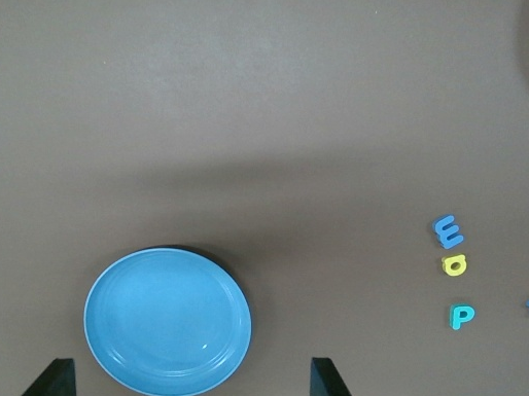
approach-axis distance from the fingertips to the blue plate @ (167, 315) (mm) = 317
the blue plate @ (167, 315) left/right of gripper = left
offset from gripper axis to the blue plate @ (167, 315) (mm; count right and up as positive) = (-54, -87)
